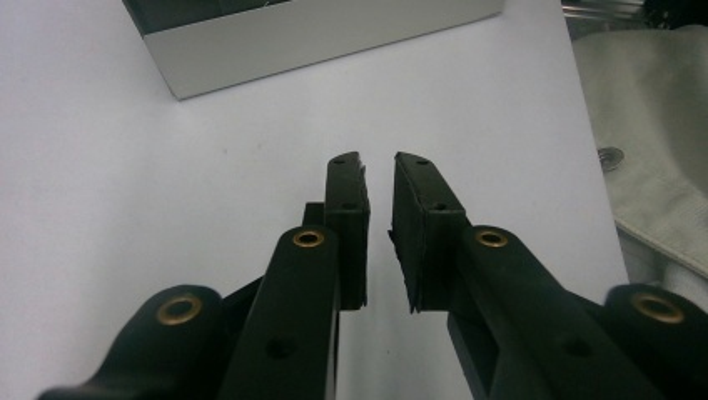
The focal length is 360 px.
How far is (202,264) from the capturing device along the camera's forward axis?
126 millimetres

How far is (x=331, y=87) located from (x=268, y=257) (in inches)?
3.08

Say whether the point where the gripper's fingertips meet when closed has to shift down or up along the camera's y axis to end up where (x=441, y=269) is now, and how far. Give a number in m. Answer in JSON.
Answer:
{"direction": "down", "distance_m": 0.020}

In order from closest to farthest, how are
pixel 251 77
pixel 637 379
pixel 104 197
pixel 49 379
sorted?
pixel 637 379, pixel 49 379, pixel 104 197, pixel 251 77

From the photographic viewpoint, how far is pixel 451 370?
0.389 feet

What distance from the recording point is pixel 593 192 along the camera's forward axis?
14.6 cm

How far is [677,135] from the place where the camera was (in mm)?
209

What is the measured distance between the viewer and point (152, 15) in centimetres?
12.1

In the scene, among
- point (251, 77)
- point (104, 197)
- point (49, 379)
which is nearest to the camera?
point (49, 379)

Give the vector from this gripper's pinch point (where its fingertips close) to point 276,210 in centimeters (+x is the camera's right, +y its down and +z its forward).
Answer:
(-3.4, 0.9, 2.7)

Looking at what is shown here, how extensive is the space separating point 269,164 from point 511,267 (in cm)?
10.3

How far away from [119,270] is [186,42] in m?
0.085

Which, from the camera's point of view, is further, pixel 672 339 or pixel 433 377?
pixel 433 377

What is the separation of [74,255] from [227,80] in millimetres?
87

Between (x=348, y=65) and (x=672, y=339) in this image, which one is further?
(x=348, y=65)

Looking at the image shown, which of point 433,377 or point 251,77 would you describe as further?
point 251,77

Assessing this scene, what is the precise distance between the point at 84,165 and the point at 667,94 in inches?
12.43

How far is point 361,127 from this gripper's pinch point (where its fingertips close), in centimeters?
5.0

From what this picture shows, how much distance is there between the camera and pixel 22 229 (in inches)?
5.00

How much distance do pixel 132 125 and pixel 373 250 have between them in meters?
0.108

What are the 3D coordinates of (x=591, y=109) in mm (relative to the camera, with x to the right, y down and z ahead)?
(153, -59, 232)

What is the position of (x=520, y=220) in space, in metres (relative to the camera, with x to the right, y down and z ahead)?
(0.064, 0.008, 0.140)

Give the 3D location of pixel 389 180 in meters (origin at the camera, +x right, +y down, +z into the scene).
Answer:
(0.014, -0.007, 0.139)

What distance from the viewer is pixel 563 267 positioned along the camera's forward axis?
13.4cm

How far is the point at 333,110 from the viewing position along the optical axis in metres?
0.153

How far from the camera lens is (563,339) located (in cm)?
4.9

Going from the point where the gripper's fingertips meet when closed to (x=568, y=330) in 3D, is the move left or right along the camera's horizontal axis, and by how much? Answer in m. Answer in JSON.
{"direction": "right", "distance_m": 0.025}
